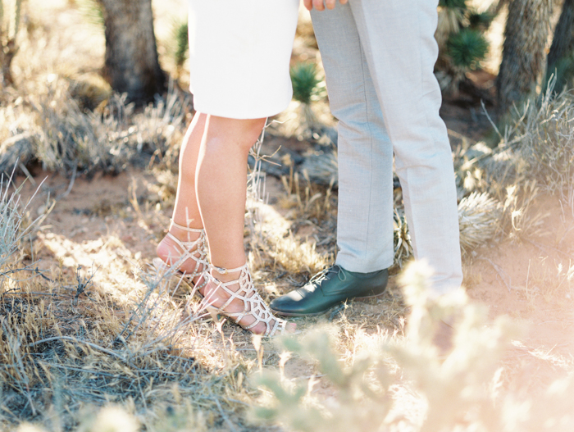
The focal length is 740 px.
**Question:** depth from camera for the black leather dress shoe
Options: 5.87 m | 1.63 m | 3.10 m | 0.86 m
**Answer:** 1.63 m

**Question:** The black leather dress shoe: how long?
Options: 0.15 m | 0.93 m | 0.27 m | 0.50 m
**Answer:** 0.27 m

